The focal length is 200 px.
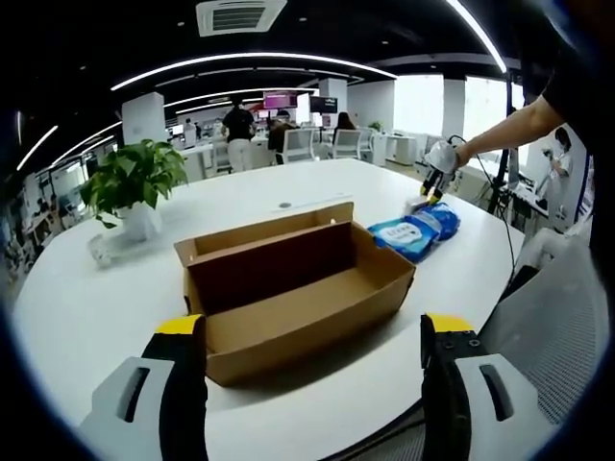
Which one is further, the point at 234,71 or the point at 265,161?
the point at 234,71

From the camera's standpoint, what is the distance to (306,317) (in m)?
0.284

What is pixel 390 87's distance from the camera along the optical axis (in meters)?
4.748

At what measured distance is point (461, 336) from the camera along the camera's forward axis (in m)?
0.069

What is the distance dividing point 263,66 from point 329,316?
5.984 m

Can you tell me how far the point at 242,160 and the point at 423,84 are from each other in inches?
198.45

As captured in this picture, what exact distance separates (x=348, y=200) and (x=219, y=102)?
693.2 cm

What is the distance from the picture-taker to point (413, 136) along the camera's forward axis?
14.707 feet

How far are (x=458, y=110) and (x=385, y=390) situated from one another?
18.127 ft

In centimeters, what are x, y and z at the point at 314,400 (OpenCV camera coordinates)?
(0.0, 20.2, 17.5)

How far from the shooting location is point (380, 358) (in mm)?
220

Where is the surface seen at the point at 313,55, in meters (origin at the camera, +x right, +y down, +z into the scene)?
(-0.029, -3.989, 3.409)

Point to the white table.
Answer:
[86, 317]

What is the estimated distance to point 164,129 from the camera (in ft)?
12.892

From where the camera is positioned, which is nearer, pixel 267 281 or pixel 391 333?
pixel 391 333

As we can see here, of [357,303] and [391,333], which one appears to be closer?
[357,303]

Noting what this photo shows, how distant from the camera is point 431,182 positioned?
502 mm

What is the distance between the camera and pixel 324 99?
11.268 feet
